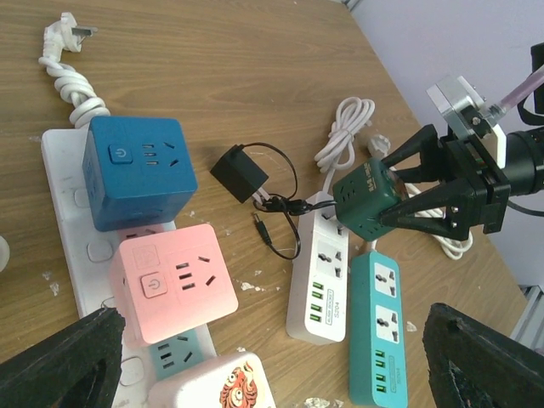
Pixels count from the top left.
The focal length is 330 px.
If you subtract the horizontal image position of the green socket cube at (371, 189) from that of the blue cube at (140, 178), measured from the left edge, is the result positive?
no
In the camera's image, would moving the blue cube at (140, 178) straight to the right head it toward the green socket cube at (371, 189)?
yes
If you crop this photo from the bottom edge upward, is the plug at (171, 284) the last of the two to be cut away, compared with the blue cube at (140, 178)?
no
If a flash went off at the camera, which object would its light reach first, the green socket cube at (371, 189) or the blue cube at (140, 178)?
the blue cube
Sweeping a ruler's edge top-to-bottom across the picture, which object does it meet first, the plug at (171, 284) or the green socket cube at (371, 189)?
the green socket cube
